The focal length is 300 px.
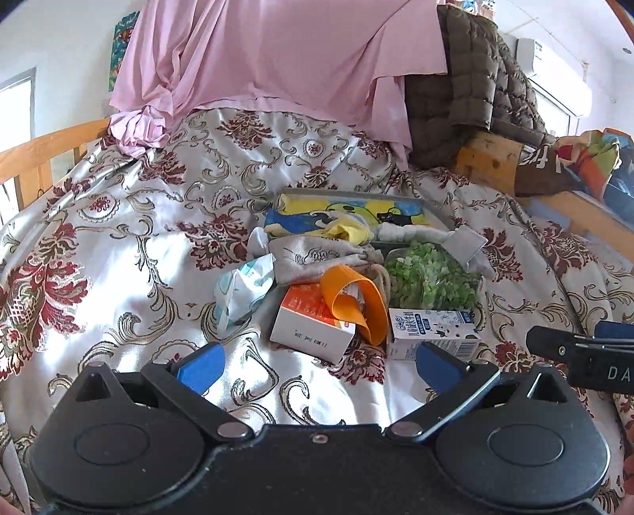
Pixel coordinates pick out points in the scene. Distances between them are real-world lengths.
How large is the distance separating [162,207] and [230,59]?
2.632 ft

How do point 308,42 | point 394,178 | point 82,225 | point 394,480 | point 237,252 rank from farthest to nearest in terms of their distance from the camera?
point 308,42 > point 394,178 > point 237,252 > point 82,225 > point 394,480

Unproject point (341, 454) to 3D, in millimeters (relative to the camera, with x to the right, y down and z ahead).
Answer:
(4, 38, 53)

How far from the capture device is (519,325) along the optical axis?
0.362 meters

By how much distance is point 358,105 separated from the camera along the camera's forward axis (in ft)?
3.235

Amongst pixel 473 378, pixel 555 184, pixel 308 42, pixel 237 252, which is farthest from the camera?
pixel 308 42

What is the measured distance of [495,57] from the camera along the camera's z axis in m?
0.624

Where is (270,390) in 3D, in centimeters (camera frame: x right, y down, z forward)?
(-4.2, 9.6, 23.0)

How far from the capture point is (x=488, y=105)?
0.655m

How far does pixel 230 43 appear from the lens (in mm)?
818

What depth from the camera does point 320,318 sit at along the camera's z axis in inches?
10.99

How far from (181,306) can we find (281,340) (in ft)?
0.400

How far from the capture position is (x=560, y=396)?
0.064 metres

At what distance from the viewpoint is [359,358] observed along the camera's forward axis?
0.303 m

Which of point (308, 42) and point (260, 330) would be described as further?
point (308, 42)

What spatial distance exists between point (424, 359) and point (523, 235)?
1.601 feet

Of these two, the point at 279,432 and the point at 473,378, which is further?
the point at 473,378

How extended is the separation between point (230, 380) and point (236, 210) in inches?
15.52

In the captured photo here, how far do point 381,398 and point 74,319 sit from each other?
0.978 feet

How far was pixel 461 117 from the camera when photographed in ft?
2.303

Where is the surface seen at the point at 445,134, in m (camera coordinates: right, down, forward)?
(0.393, -0.438, 0.798)

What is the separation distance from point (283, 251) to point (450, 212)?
1.558ft

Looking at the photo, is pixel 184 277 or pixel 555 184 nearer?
pixel 184 277
